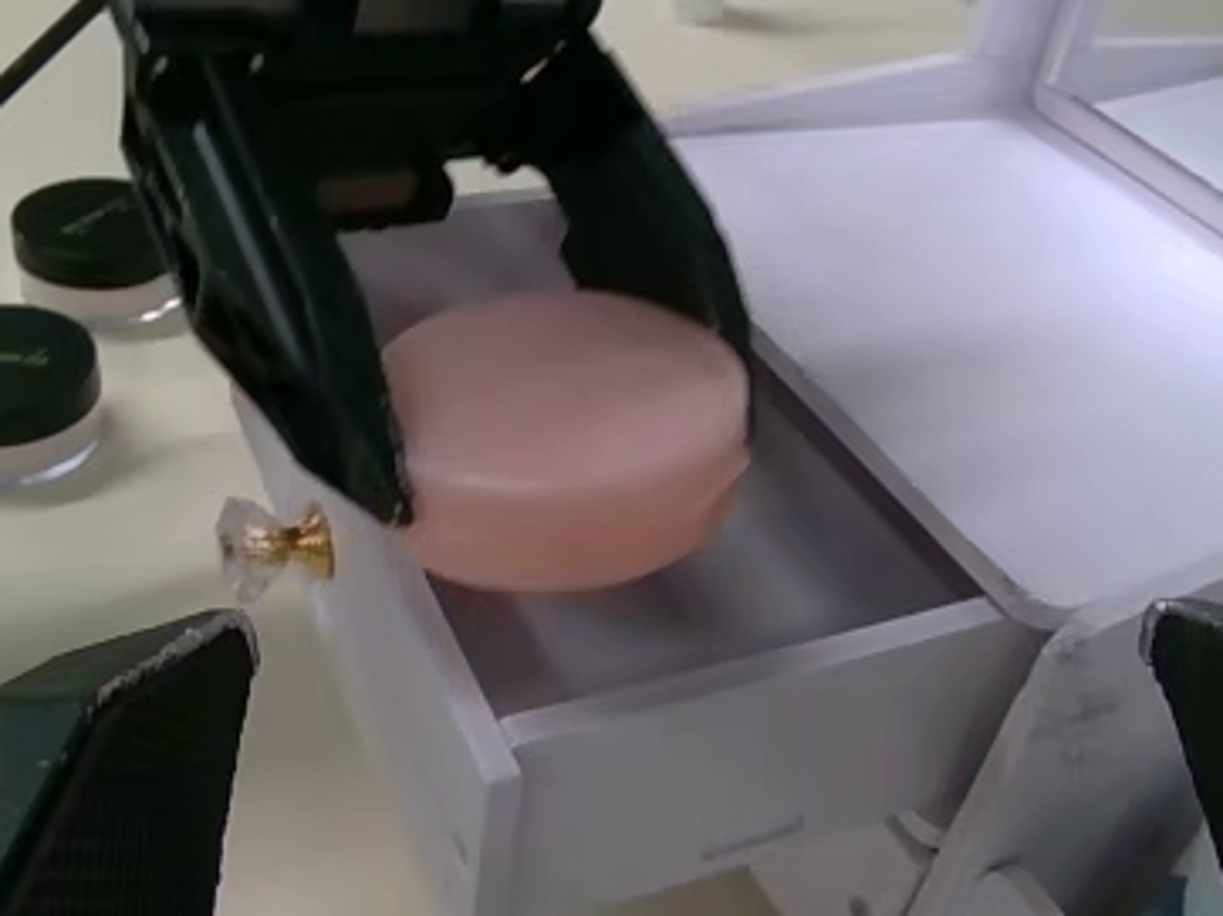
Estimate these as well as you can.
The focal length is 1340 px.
please estimate depth for the round pink compact
Tell me briefly. Don't guess: give unknown if it isn't shown.
=> About 0.171 m from the camera.
